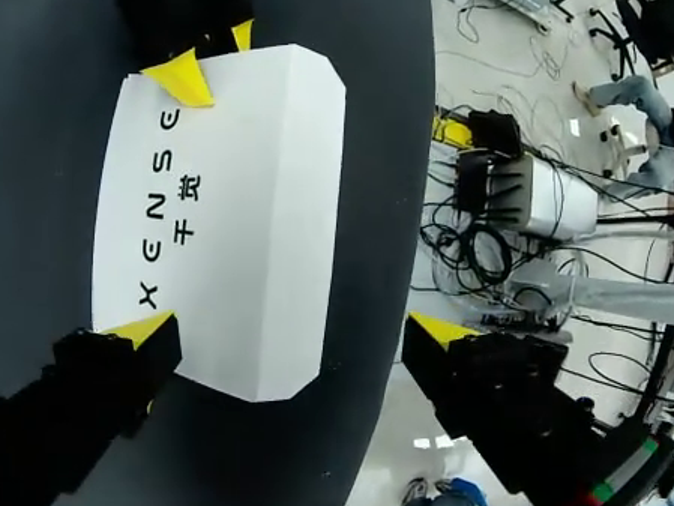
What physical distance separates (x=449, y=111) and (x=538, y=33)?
1014mm

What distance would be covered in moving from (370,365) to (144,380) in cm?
21.5

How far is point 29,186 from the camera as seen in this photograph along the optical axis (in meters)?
0.18

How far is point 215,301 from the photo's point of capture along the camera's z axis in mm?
150

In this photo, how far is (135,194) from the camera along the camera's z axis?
0.16m

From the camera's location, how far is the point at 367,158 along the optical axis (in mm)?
250

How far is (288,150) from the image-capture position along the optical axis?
145mm

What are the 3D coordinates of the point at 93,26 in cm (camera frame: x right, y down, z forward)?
(-23.4, -21.7, 18.0)

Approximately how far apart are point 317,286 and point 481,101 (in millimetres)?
1325

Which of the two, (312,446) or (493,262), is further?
(493,262)

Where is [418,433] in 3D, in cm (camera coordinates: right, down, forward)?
(36.1, 76.5, 115.5)

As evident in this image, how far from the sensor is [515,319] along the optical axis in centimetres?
100.7

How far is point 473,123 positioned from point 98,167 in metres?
1.21

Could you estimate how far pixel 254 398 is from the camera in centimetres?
14.6

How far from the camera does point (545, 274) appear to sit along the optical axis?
0.91 meters

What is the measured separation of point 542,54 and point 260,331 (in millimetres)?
1953

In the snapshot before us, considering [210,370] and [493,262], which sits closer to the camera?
[210,370]

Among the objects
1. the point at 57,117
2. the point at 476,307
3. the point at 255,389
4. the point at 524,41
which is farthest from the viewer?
the point at 524,41

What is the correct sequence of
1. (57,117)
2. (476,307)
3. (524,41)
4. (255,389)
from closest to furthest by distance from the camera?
(255,389) < (57,117) < (476,307) < (524,41)

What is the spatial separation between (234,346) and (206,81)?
0.15 metres

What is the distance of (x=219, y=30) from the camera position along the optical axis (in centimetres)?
14.4

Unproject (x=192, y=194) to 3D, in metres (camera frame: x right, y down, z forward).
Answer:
(-0.075, -0.030, 0.152)

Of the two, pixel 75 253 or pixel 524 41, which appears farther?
pixel 524 41
